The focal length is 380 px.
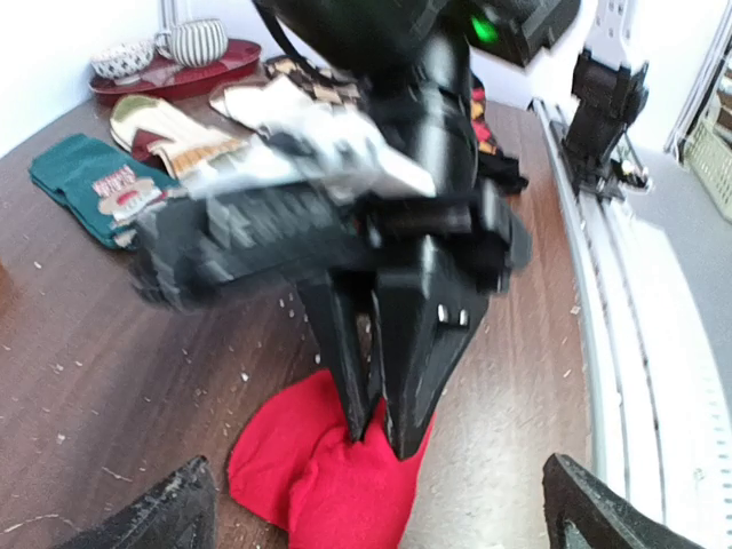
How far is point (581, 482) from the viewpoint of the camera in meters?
0.074

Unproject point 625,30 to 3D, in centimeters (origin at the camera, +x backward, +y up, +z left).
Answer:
(-26.5, 24.9, -24.3)

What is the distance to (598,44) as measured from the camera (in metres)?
0.302

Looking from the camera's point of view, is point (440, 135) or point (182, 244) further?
point (440, 135)

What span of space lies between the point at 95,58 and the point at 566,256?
2.388ft

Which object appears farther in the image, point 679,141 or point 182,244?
point 679,141

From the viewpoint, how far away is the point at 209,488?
9.0 cm

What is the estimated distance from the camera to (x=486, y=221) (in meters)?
0.117

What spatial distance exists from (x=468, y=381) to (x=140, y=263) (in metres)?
0.180

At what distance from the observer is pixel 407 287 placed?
0.125 m

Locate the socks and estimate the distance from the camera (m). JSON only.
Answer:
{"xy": [310, 469], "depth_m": 0.144}

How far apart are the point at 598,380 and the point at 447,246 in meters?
0.163

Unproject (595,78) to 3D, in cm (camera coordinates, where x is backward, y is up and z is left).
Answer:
(-33.3, 22.6, -23.9)

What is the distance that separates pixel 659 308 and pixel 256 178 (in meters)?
0.324

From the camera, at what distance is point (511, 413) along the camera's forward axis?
197 millimetres

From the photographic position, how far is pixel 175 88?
1.394 feet

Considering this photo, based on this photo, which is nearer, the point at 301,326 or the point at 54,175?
the point at 301,326

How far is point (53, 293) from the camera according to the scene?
0.214 m
